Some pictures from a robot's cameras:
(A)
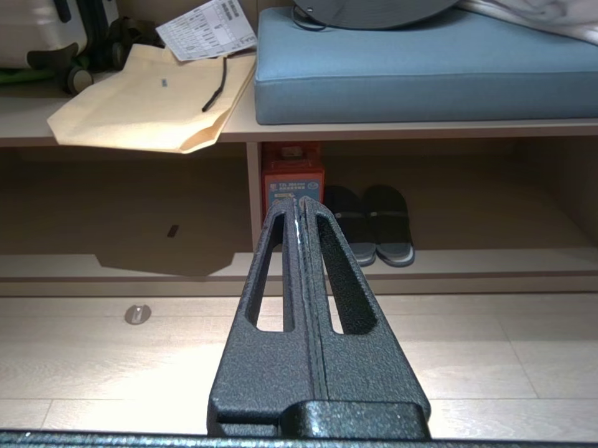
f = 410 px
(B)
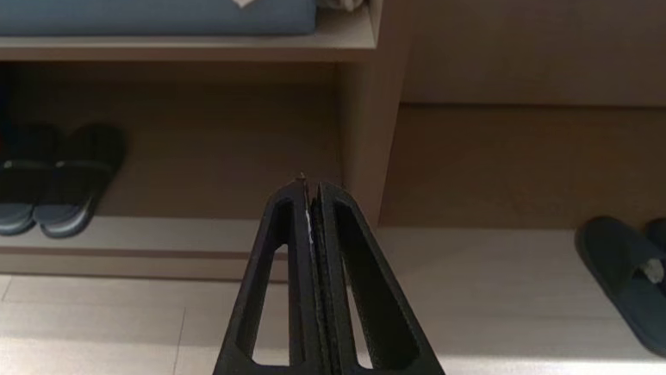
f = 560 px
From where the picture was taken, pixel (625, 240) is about nine hundred ninety-seven millimetres away.
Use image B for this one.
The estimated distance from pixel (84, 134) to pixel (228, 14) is five hundred twenty-two millimetres.
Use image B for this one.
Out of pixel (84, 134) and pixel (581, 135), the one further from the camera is pixel (581, 135).
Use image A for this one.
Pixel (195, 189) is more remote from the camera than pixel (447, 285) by one hundred seventy-two millimetres.
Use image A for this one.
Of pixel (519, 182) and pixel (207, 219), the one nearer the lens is pixel (207, 219).
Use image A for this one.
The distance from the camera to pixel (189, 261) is nine hundred twenty-four millimetres.
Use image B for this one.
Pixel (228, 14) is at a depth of six hundred forty-four millimetres.
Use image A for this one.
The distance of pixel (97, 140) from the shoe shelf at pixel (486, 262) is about eight hundred forty-six millimetres.
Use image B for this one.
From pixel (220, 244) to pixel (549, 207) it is six hundred twenty-three millimetres.
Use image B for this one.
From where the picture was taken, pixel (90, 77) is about one thousand one hundred eighty-two millimetres away.
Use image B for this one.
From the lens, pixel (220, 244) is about eight hundred eighty-six millimetres away.
